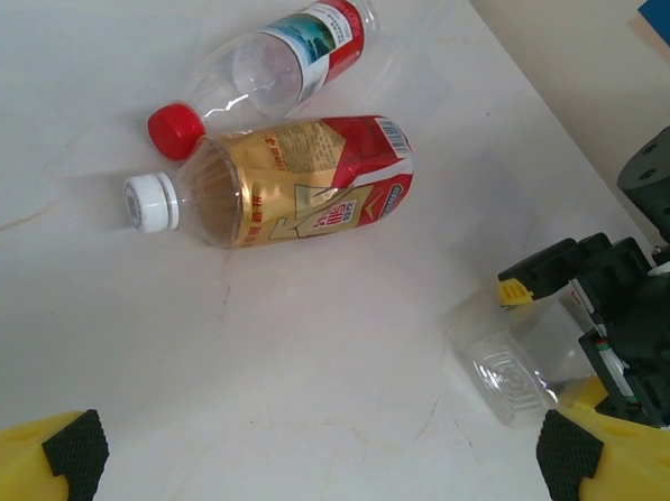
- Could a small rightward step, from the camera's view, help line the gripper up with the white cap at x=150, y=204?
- no
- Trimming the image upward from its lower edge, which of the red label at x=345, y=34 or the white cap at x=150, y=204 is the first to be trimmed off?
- the white cap
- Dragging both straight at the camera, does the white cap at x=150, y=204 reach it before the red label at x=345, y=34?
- yes
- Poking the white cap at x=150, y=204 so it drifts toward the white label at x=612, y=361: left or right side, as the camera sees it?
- left
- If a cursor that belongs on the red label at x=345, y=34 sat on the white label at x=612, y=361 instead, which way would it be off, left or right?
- right
